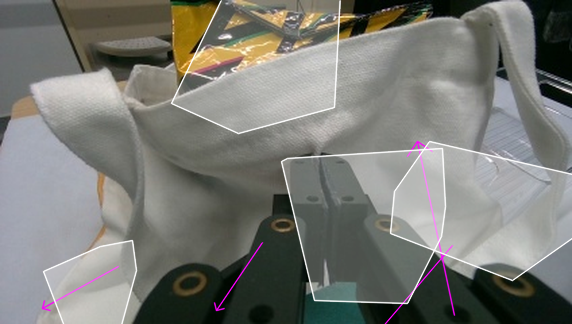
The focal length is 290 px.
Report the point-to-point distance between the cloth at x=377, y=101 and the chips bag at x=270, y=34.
9.6 cm.
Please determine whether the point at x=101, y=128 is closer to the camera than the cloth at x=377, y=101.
Yep.
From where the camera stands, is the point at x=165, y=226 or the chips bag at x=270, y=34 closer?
The point at x=165, y=226.
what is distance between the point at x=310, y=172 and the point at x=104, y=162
6.5 cm.
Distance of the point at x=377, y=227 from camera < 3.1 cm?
Nope.
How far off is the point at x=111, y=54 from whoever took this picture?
181.8 cm.
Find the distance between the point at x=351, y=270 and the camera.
8.3 cm.
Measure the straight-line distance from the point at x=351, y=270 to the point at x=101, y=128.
8.3 cm.
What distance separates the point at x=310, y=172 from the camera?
9.7 cm.
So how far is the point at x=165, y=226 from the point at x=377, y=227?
11.2 cm.
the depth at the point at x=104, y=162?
9.0 cm.
